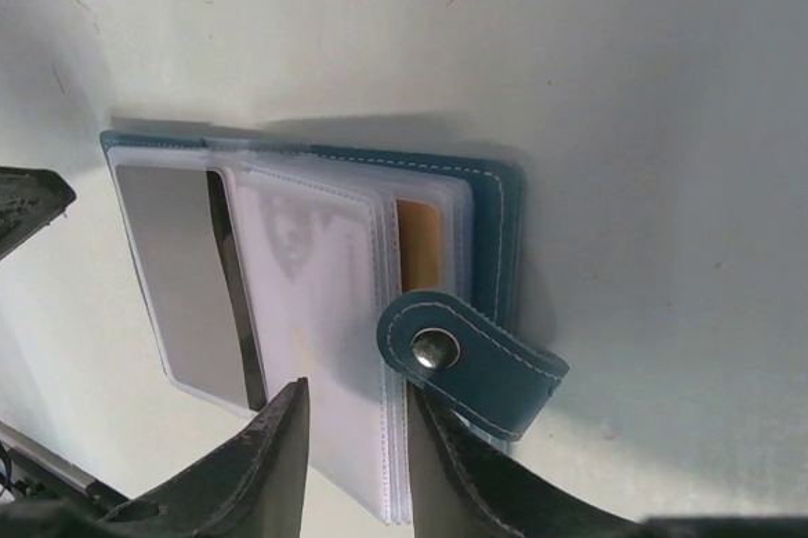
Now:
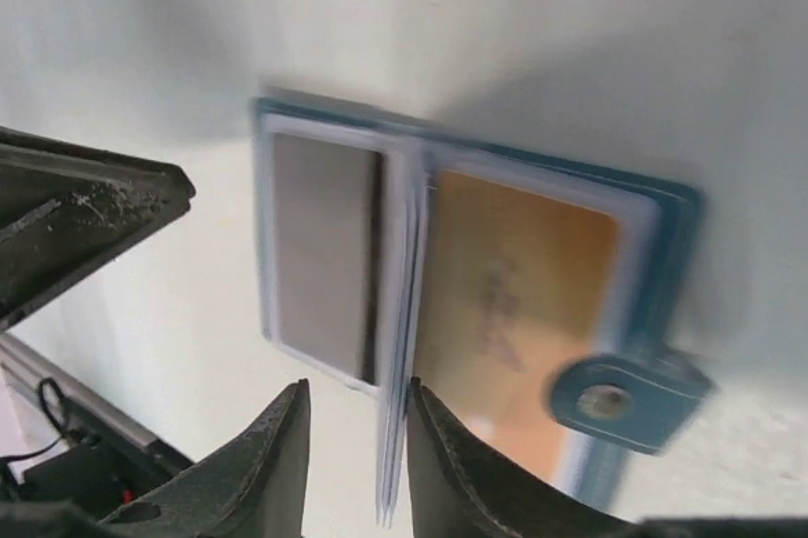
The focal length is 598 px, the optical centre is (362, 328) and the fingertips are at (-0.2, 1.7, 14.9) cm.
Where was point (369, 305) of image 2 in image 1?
[244, 338]
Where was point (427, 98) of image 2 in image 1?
[249, 109]
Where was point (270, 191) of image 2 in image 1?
[127, 223]
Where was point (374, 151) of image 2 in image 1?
[210, 170]
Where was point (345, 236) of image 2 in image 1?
[205, 261]
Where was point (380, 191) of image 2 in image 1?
[225, 211]
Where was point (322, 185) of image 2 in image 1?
[172, 213]
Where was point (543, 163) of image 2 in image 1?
[360, 158]
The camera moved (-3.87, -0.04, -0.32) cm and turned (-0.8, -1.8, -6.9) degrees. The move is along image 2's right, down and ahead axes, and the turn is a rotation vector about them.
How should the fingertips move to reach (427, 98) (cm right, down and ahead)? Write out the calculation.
Same point in image 1: (249, 109)
Lens distortion: small
With the camera's turn undone = (249, 109) rotated by (0.8, 1.8, 6.9) degrees = (295, 90)
Shift in x = 295 − 427 = -132 px
Pixels from centre = 295 − 362 = -67 px
Depth = (focal length × move right − pixels from centre × move ahead) / shift = (598 × (-3.87) − (-67) × (-0.32)) / (-132) = (-2314.26 − 21.44) / (-132) = -2335.7 / (-132) = 17.7 cm
Right of the camera = (x − centre x) × depth / focal length = (427 − 362) × 17.7 / 598 = 1.9 cm
Down from the camera = (y − centre y) × depth / focal length = (98 − 328) × 17.7 / 598 = -6.8 cm
Offset = (right, down, depth) − fingertips = (1.9, -6.8, 17.7) − (-0.2, 1.7, 14.9) = (2.1, -8.5, 2.8) cm
Is that point where the fingertips would close? no
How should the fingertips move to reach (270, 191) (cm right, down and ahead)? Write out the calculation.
Same point in image 1: (127, 223)
Lens distortion: small
With the camera's turn undone = (127, 223) rotated by (0.8, 1.8, 6.9) degrees = (162, 189)
Shift in x = 162 − 270 = -108 px
Pixels from centre = 162 − 362 = -200 px
Depth = (focal length × move right − pixels from centre × move ahead) / shift = (598 × (-3.87) − (-200) × (-0.32)) / (-108) = (-2314.26 − 64) / (-108) = -2378.26 / (-108) = 22.0 cm
Right of the camera = (x − centre x) × depth / focal length = (270 − 362) × 22.0 / 598 = -3.4 cm
Down from the camera = (y − centre y) × depth / focal length = (191 − 328) × 22.0 / 598 = -5.0 cm
Offset = (right, down, depth) − fingertips = (-3.4, -5.0, 22.0) − (-0.2, 1.7, 14.9) = (-3.2, -6.7, 7.1) cm
Is that point where the fingertips would close? no
